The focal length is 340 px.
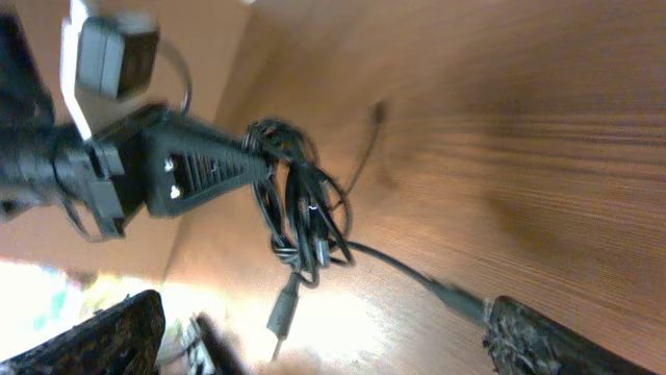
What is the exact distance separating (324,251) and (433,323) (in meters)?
0.119

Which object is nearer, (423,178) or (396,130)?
(423,178)

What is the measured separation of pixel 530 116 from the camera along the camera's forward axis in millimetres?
233

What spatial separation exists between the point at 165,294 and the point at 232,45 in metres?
0.678

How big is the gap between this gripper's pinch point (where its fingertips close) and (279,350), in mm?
344

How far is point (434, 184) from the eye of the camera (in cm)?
28.2

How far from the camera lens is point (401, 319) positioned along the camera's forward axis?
27.3cm

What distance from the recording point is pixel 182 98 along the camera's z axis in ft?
2.867

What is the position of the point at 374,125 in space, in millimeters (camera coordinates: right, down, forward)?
(48, -66, 367)

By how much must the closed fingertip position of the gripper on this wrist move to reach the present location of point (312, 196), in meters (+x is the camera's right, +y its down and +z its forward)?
(-0.010, -0.029, 0.095)

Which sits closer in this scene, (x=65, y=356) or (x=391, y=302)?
(x=65, y=356)

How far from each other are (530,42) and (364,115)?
17.8 cm

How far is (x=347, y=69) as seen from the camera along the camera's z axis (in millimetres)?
446

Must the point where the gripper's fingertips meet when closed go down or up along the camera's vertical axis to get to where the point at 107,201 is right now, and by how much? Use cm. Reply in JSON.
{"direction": "up", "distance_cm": 2.6}

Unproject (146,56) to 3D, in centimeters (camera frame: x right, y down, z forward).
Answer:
(-11.7, -8.2, 21.3)

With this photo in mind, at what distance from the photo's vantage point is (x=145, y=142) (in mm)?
213

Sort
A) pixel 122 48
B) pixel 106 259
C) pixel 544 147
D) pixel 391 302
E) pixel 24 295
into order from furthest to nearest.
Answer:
pixel 24 295
pixel 106 259
pixel 391 302
pixel 544 147
pixel 122 48

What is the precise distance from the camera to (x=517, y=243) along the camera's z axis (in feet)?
0.712

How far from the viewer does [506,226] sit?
22.6 cm

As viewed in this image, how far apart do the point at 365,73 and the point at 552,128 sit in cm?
23.6

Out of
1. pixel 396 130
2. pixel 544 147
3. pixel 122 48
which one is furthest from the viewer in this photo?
pixel 396 130

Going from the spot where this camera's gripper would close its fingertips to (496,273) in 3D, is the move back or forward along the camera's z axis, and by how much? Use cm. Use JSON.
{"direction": "forward", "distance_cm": 12.8}

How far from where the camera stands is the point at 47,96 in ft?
0.775

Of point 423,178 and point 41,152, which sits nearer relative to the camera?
point 41,152

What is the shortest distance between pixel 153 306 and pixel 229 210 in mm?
580

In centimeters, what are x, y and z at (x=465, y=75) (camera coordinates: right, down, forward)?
(11.6, -9.5, 28.7)

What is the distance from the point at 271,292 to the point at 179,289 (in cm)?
43.4
